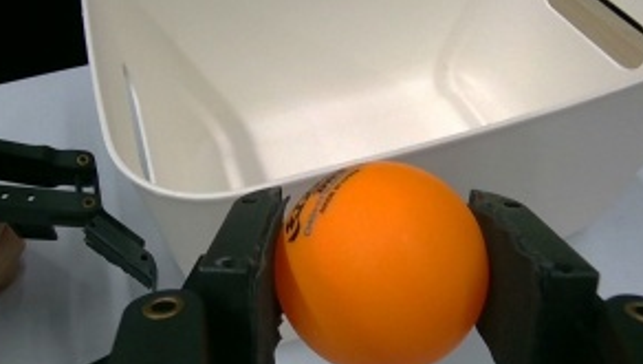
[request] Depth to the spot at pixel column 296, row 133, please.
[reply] 13.7 in
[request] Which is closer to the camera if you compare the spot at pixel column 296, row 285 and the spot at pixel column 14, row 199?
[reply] the spot at pixel column 296, row 285
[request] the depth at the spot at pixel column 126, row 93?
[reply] 8.1 in
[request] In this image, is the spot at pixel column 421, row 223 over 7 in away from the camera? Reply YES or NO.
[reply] NO
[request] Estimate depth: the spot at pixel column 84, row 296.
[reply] 10.9 in
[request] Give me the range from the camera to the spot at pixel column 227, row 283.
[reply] 2.8 in
